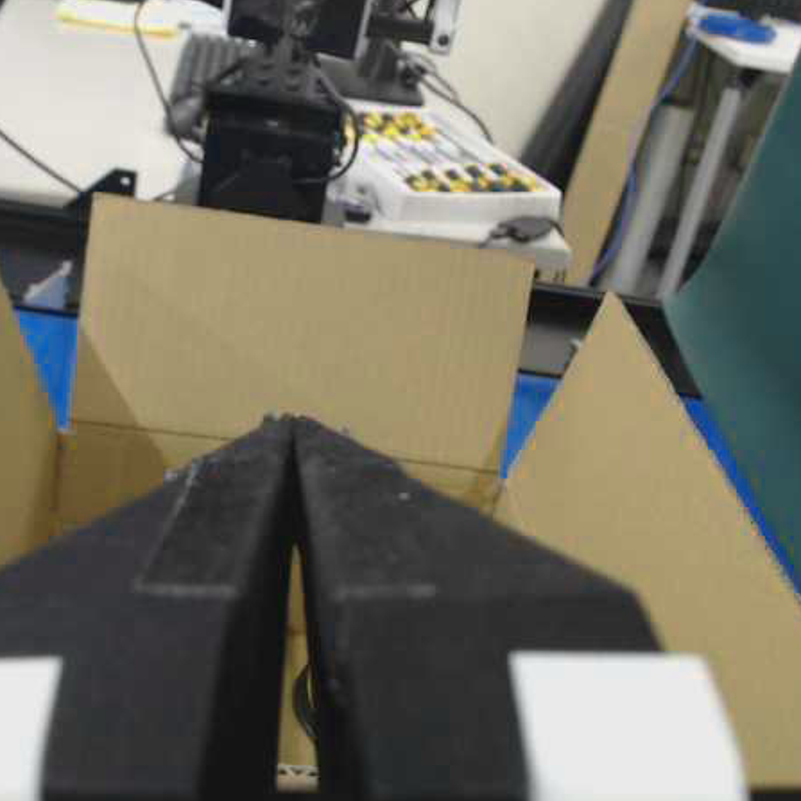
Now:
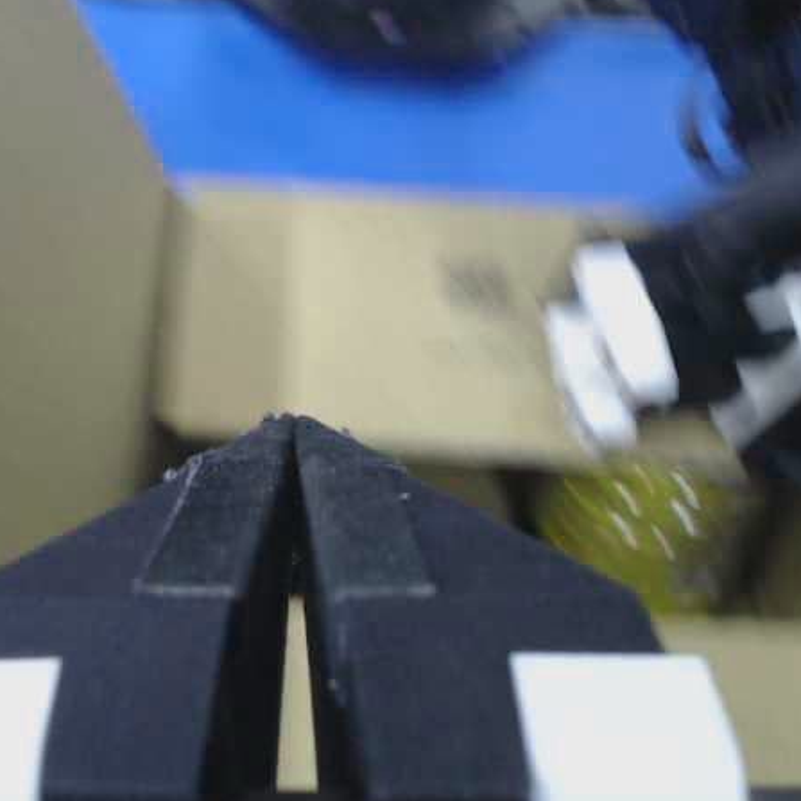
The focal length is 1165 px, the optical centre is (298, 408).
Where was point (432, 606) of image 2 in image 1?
on the gripper
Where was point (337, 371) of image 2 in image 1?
hidden
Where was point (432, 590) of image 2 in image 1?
on the gripper
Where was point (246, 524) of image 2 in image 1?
on the gripper
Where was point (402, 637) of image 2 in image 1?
on the gripper
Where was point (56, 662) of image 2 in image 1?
on the gripper
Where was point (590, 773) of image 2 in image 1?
on the gripper
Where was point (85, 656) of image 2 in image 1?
on the gripper
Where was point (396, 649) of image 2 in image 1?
on the gripper
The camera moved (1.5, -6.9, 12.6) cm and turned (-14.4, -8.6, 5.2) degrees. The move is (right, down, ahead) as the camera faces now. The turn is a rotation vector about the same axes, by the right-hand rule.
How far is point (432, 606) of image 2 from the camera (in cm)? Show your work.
Same point in image 1: it moves with the camera, so can't triangulate
Depth by eye ≈ 9.4 cm
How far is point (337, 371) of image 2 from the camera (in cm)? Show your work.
Same point in image 1: hidden, so can't triangulate
Depth by eye ≈ 31.8 cm
